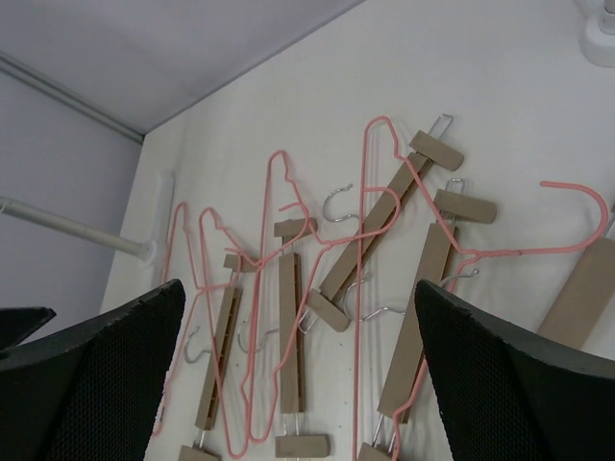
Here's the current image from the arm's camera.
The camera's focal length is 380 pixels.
> In the photo, does the wooden bar near (229, 309) appear to the left of the hand?
Yep.
> Determine how far the end effector tips are from the silver hook near (342, 189). Reply in plain English.
About 34.4 centimeters from the silver hook near (342, 189).
